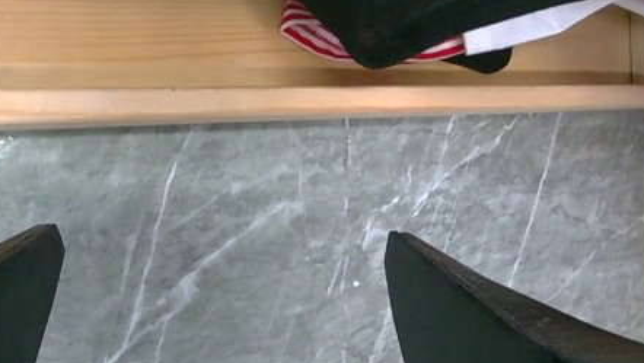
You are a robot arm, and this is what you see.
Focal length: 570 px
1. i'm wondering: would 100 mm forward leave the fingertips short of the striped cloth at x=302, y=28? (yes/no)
yes
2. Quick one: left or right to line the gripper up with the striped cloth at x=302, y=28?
right
